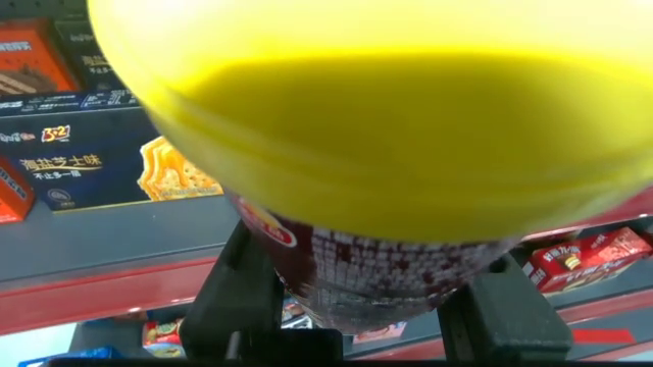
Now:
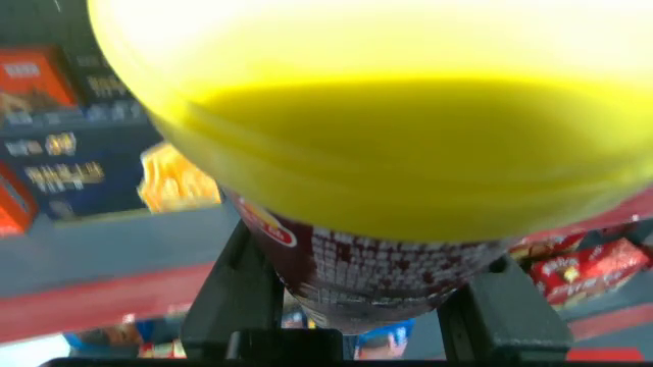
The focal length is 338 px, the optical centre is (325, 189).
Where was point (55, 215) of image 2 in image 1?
[54, 204]
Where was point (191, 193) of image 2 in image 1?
[192, 183]
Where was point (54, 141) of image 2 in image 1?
[46, 127]
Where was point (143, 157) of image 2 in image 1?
[141, 146]
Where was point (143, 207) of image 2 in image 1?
[144, 199]
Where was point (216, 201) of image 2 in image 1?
[218, 192]
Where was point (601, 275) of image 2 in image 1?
[602, 263]
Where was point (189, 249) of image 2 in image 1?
[190, 240]
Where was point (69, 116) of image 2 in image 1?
[61, 100]
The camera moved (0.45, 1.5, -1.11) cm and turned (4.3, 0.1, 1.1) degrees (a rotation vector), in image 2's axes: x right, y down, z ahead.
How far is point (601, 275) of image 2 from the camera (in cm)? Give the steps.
Same point in image 1: (602, 263)
Lens distortion: small
Corrected for the turn = (602, 263) rotated by (-4.3, -0.1, -1.1) degrees = (608, 284)
Disparity in y = 284 − 275 = 9 px, too small to triangulate
Depth ≈ 66.1 cm
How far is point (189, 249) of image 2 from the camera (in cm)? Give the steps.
Same point in image 1: (190, 240)
Lens distortion: small
Corrected for the turn = (190, 240) rotated by (-4.3, -0.1, -1.1) degrees = (189, 269)
Disparity in y = 269 − 249 = 20 px
Pixels from centre = 269 − 189 = 80 px
Depth = (focal length × move down − pixels from centre × move ahead) ÷ disparity = (338 × 1.5 − 80 × (-1.11)) ÷ 20 = (507 − (-88.8)) ÷ 20 = 595.8 ÷ 20 = 29.8 cm
